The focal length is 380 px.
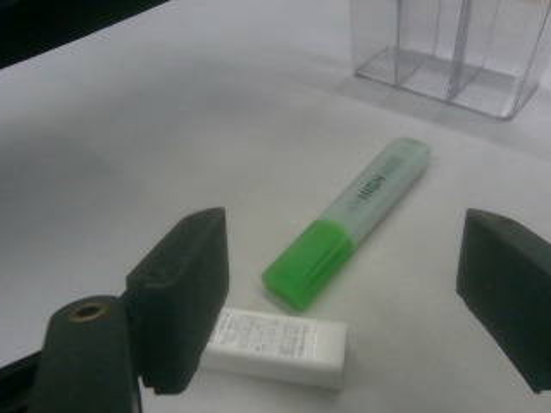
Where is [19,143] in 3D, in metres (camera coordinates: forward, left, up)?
(0.304, 0.195, 0.048)

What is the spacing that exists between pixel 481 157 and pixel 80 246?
0.772 ft

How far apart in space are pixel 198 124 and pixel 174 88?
67 mm

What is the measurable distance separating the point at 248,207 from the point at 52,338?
6.21 inches

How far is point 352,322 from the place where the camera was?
158 mm

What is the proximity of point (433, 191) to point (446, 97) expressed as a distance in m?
0.088

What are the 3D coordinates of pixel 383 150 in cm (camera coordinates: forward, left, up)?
(21.1, -6.2, 3.2)

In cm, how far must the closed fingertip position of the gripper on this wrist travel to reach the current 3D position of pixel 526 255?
5.2

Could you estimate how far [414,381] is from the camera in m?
0.137

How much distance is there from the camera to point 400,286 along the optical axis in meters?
0.164

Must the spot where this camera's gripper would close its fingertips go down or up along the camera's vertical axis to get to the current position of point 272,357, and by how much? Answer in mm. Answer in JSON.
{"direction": "down", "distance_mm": 47}

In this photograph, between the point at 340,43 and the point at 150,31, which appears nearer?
the point at 340,43

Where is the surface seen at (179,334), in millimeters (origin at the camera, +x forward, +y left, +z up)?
(70, 17, -23)

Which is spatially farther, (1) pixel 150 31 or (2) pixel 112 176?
(1) pixel 150 31

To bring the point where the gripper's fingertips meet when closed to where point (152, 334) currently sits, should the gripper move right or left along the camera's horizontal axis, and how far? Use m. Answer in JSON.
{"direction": "left", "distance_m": 0.041}

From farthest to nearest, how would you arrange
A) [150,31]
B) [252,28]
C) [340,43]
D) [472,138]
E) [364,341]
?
[150,31] → [252,28] → [340,43] → [472,138] → [364,341]

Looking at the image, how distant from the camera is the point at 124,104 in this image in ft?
1.057

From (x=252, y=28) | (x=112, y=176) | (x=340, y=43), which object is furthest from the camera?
(x=252, y=28)

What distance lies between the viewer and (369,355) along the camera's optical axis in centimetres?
14.7

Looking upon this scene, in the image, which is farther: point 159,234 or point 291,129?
point 291,129

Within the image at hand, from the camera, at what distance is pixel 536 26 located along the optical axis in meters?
0.184

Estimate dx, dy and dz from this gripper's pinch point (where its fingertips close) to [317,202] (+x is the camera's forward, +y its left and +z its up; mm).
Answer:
(98, -5, 9)

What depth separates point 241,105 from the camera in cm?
29.2

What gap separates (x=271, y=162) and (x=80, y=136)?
0.158m

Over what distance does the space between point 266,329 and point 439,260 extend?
8.8cm

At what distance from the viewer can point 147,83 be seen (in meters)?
0.342

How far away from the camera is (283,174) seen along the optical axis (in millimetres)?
230
